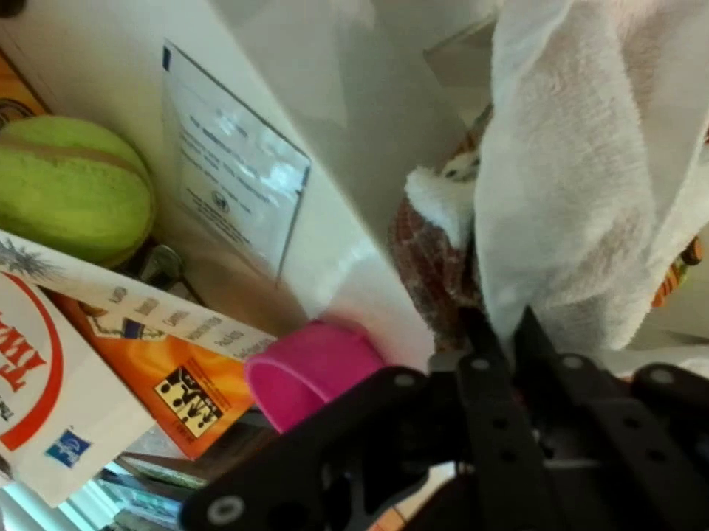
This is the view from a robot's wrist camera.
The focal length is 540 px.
Estimate the distance between the camera and the pink cup near (328, 361).
(1) 0.347 m
(2) 0.189 m
(3) 0.102 m
(4) 0.056 m
-> 2
depth of the tennis ball near (59, 187)
(1) 0.020 m
(2) 0.094 m
(3) 0.202 m
(4) 0.043 m
-> 3
Check whether the surface at (512, 127) lies at a greater depth than the surface at (49, 201).
(1) No
(2) Yes
-> 1
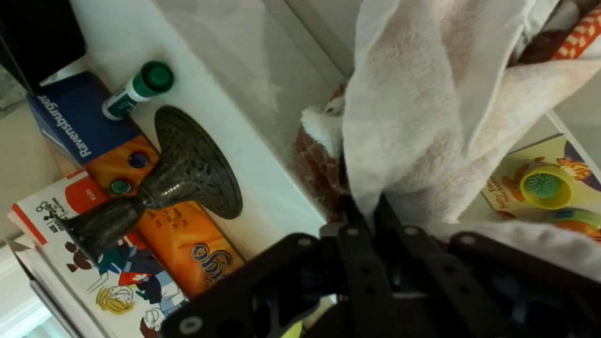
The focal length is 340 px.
Estimate the distance between the camera and the dark candlestick near (164, 188).
(1) 0.224 m
(2) 0.398 m
-> 1
depth of the white worktop near (265, 207)
(1) 0.381 m
(2) 0.122 m
(3) 0.674 m
(4) 0.215 m
-> 4
Check whether the marker near (139, 88) lies at a greater depth than the yellow pot near (547, 202).
(1) No
(2) Yes
-> 1
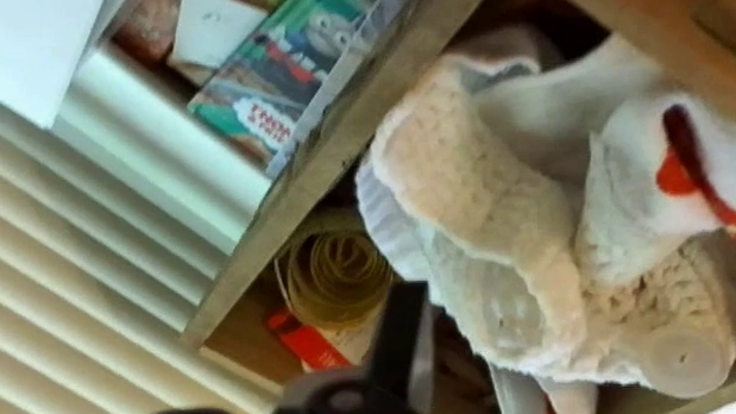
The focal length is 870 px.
Estimate the distance between the camera and the coiled tan roll near (332, 280).
(1) 0.663 m
(2) 0.466 m
-> 2
depth of the surface at (510, 409)
(1) 2.825 m
(2) 0.418 m
(3) 0.791 m
(4) 1.495 m
-> 2
Check whether the surface at (37, 290) lies at a greater depth than the surface at (75, 0).
(1) Yes
(2) No
-> 1
